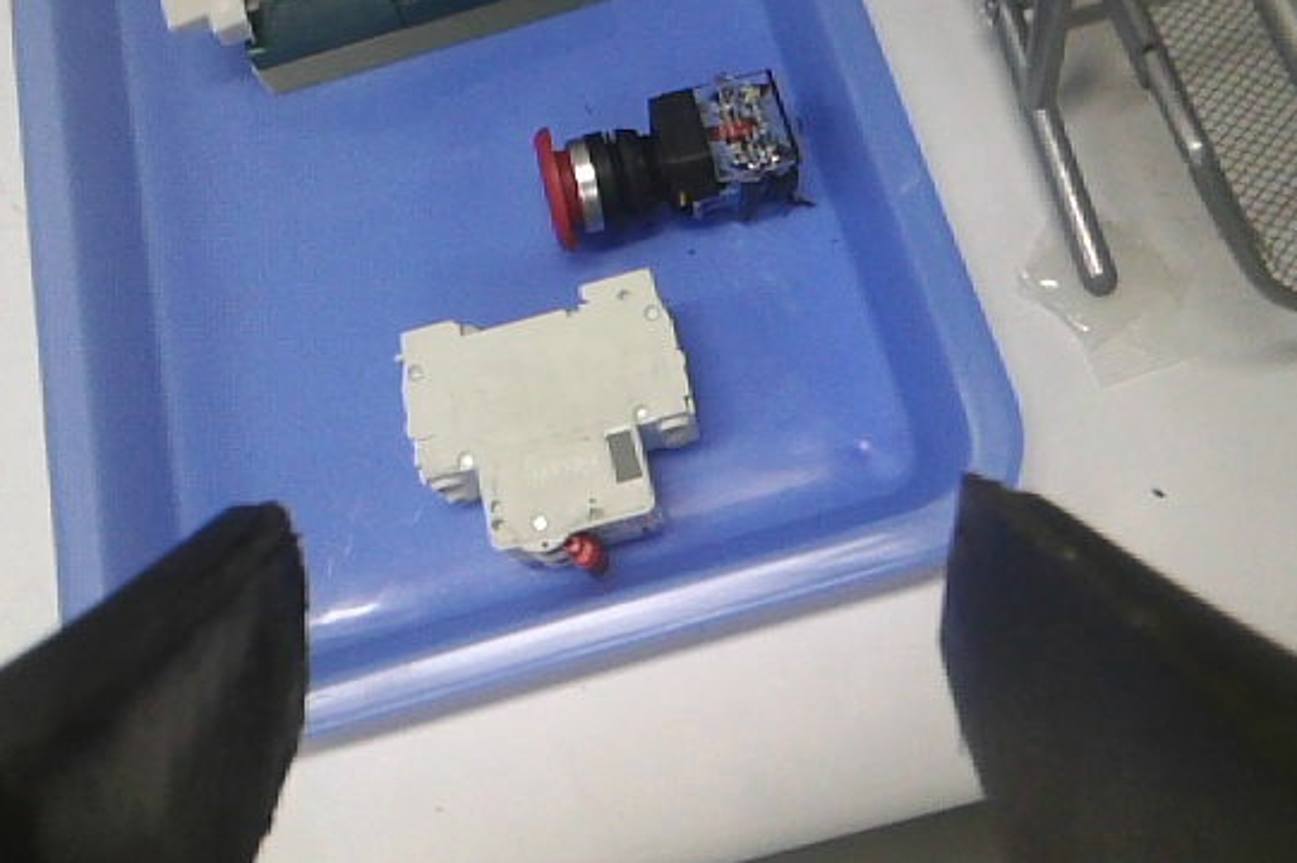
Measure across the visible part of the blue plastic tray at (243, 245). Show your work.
True size ≈ 26.8 cm
Opposite edges: (37, 271), (935, 199)
Apparent size = √((935 - 37)² + (271 - 199)²) = 901 px
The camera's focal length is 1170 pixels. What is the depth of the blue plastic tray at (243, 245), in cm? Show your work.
Distance = focal length × true size / apparent size = 1170 × 26.8 / 901 = 34.8 cm
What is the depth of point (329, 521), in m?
0.349
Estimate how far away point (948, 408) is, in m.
0.320
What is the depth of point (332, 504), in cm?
35.0
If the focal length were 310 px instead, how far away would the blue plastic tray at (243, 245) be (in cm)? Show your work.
Distance = focal length × true size / apparent size = 310 × 26.8 / 901 = 9.2 cm
